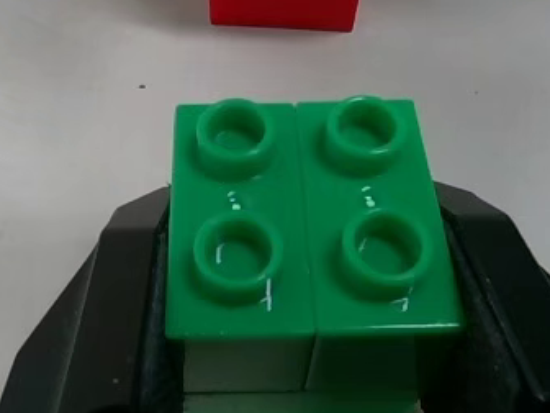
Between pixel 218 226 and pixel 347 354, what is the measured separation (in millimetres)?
21

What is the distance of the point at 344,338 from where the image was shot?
0.071 metres

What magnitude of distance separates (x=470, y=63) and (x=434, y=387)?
73mm

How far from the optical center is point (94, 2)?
137mm

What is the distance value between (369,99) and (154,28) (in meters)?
0.069

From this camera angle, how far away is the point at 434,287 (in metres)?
0.073

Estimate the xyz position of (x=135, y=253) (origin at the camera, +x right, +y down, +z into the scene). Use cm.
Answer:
(-1.6, 0.5, 7.4)

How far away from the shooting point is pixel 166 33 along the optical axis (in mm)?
135

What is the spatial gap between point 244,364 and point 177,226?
18 mm

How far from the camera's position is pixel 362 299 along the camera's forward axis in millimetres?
72

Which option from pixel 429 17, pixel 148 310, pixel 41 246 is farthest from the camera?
pixel 429 17

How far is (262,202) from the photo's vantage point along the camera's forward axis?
0.258ft

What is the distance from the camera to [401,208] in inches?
3.07

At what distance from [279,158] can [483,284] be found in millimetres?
28

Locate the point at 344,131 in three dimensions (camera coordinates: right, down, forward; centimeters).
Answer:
(0.9, -1.0, 8.4)

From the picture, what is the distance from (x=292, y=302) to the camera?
0.236ft

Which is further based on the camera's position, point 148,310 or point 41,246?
point 41,246

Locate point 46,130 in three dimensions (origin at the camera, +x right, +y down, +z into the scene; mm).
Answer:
(-44, -15, 120)

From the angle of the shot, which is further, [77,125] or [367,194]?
[77,125]

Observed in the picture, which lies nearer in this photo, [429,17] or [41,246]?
[41,246]

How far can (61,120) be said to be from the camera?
122 mm

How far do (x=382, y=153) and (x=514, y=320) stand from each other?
0.025m

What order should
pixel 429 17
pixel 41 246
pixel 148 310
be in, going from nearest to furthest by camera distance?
pixel 148 310, pixel 41 246, pixel 429 17
